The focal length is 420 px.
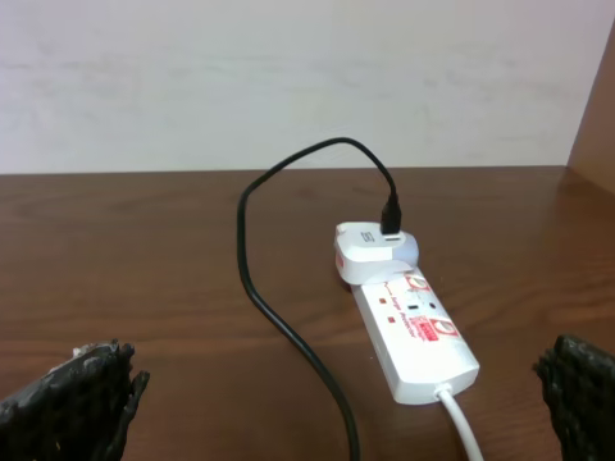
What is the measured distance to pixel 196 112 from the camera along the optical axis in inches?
22.07

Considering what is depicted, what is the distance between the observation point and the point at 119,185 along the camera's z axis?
0.554m

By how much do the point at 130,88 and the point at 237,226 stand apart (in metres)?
0.234

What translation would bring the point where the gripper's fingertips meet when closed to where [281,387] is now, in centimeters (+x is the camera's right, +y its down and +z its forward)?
(-2.2, 7.4, 19.4)

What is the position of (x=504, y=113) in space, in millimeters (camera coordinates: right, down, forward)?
(308, -183, 632)

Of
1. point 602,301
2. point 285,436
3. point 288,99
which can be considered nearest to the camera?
point 285,436

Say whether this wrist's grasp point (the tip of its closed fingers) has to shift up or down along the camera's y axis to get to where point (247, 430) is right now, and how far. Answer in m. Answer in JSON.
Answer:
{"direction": "down", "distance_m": 0.090}

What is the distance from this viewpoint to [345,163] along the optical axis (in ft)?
2.079

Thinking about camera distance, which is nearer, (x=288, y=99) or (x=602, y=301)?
(x=602, y=301)

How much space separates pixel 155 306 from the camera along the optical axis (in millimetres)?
356

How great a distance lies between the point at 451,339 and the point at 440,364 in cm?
2.9

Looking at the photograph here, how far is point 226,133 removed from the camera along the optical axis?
0.582 metres

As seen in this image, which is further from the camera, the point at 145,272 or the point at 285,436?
the point at 145,272

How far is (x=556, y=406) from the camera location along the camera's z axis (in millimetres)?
88

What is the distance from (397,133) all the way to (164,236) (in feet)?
1.207

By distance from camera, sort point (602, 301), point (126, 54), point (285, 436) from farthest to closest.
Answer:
point (126, 54)
point (602, 301)
point (285, 436)

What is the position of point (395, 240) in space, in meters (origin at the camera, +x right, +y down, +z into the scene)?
(0.076, 0.008, 0.356)

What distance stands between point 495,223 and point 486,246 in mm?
62

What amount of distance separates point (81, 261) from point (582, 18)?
2.408ft

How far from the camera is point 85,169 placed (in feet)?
1.879

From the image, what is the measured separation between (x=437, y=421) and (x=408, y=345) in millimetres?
52

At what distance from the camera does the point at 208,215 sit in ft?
1.615

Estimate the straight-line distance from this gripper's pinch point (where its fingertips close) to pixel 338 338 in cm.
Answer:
24.2

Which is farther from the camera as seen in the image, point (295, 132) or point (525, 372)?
point (295, 132)

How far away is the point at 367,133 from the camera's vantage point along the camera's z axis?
0.614m

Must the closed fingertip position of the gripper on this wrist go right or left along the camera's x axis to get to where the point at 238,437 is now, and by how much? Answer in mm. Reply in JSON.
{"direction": "left", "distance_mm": 46}

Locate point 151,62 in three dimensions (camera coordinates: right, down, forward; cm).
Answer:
(-19.2, -20.9, 52.2)
